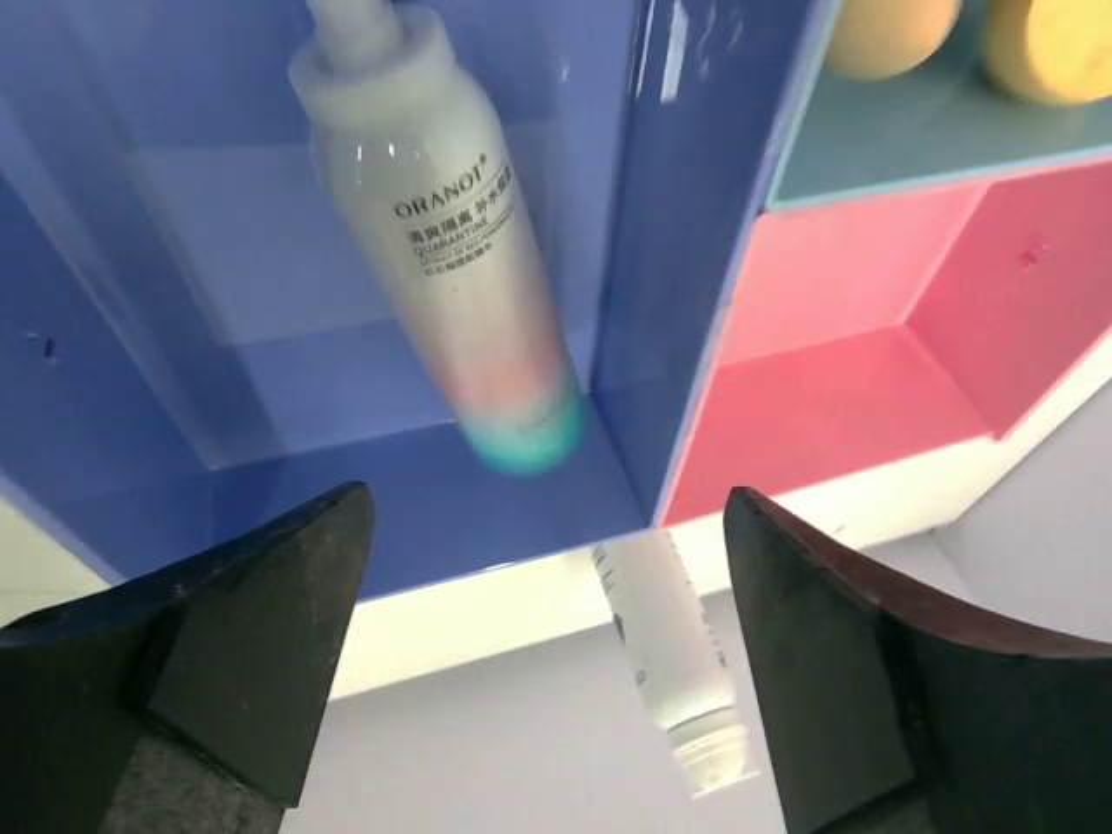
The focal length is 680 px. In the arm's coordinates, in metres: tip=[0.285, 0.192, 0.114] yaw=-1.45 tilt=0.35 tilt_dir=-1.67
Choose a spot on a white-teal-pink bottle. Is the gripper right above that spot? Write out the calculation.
White-teal-pink bottle: pixel (442, 245)
Spot straight below the gripper: (481, 327)
Offset right in the image ~ -0.006 m
Offset up in the image ~ 0.028 m
Image right, in the arm's axes = (cos(yaw), sin(yaw)) = (cos(-1.45), sin(-1.45)) = (0.121, -0.993)
Image up, in the arm's axes = (-sin(yaw), cos(yaw)) = (0.993, 0.121)
Move = offset right * image right + offset up * image up = -0.006 * (0.121, -0.993) + 0.028 * (0.993, 0.121) = (0.027, 0.009) m
New position = tip + move = (0.285, 0.192) + (0.027, 0.009) = (0.312, 0.201) m
Length of the move = sqrt(0.027**2 + 0.009**2) = 0.028 m
Lined up (within 0.02 m)? 0.028 >= 0.02, so no
